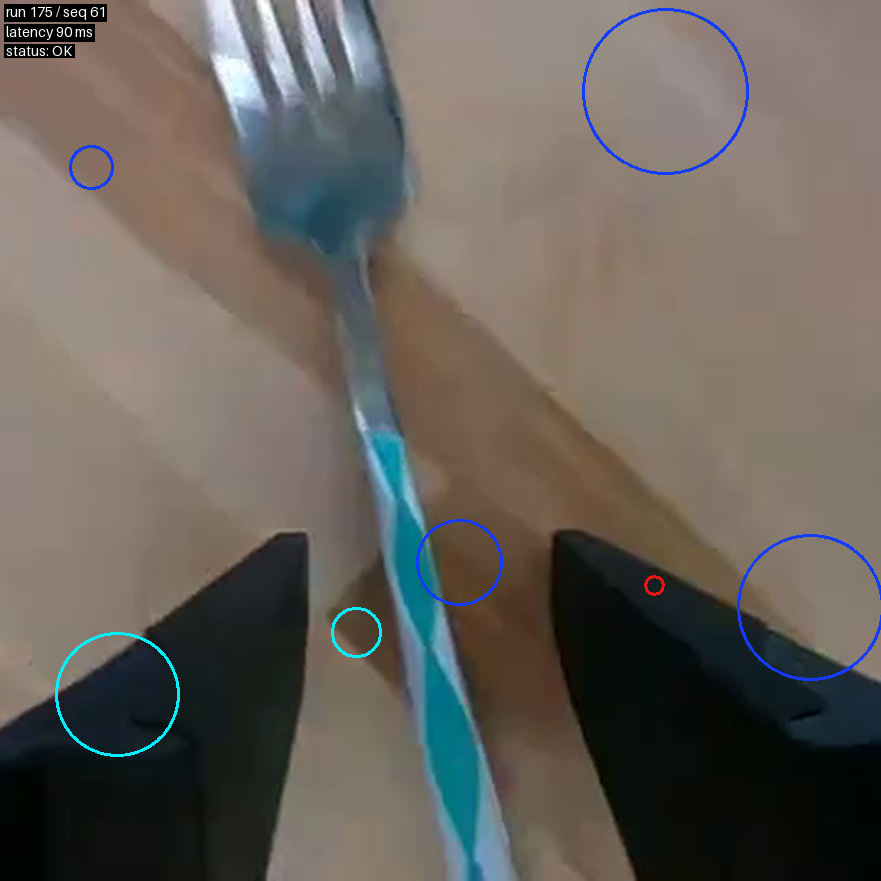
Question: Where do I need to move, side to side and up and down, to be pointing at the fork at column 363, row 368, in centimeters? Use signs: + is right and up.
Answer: (-1.3, 2.5)

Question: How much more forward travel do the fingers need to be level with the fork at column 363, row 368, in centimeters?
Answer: 1.6

